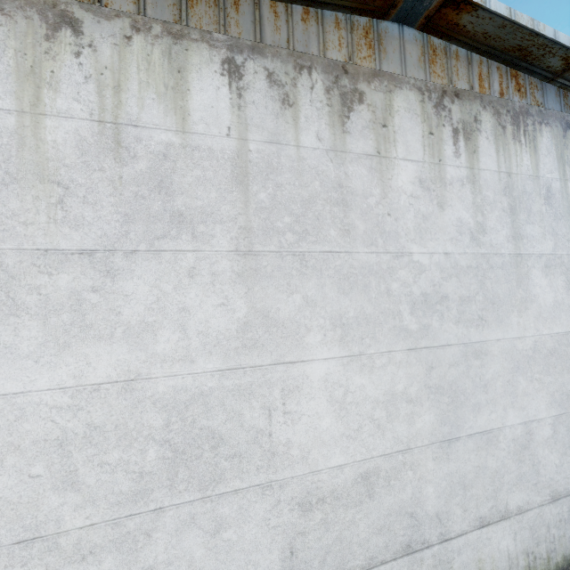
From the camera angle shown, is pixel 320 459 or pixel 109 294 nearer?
pixel 109 294

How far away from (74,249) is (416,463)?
494 cm

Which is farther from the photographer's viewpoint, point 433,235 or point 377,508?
point 433,235

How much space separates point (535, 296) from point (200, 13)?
6.43 m

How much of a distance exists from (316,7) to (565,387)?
7.12 metres

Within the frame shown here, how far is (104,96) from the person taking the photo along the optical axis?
121 inches

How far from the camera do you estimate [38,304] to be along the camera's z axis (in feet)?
9.11

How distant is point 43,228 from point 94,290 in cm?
77

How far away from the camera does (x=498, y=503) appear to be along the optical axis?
4.27 metres

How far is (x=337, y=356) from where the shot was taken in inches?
144

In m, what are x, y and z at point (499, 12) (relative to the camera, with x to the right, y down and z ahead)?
(3.10, -3.93, 4.12)

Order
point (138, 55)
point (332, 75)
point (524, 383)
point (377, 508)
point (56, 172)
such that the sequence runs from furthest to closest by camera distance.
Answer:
point (524, 383) → point (332, 75) → point (377, 508) → point (138, 55) → point (56, 172)

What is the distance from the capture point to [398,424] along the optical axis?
386 centimetres

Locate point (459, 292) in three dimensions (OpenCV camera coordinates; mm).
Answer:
(2642, 115, 4324)

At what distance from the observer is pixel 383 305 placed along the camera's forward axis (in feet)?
12.9

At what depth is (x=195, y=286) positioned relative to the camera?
3215 mm

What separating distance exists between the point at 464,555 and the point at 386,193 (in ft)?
17.2

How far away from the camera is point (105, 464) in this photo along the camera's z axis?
2.85 m

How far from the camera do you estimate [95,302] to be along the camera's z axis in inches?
115

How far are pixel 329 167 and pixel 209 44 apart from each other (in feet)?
6.70

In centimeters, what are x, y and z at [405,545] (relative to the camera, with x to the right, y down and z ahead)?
(160, 345, 377)

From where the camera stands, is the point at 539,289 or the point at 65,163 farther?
the point at 539,289

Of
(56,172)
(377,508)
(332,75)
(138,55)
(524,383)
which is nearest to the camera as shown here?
(56,172)
